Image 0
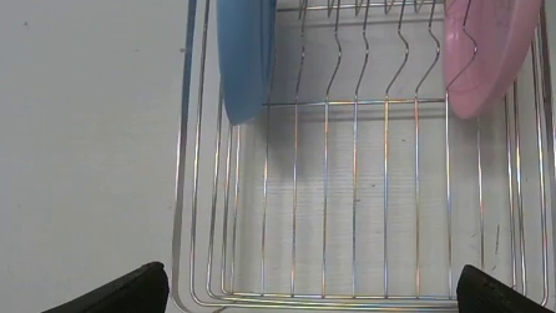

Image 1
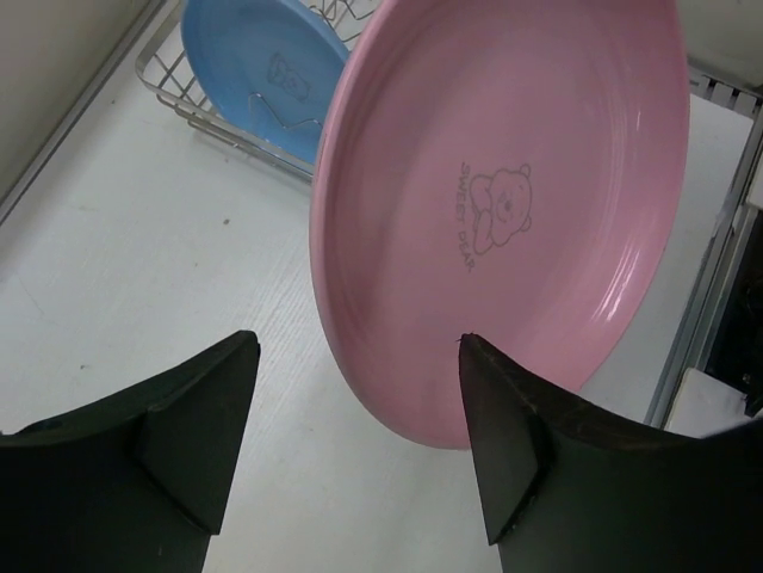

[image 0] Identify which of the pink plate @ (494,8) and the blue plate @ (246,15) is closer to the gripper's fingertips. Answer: the blue plate
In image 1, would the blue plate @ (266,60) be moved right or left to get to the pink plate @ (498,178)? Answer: right
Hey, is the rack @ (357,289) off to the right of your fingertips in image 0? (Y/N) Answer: Y
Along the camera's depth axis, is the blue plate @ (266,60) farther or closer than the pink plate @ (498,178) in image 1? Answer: farther
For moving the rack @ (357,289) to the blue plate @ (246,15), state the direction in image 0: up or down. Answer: up
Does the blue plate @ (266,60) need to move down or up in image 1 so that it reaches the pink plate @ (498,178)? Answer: down
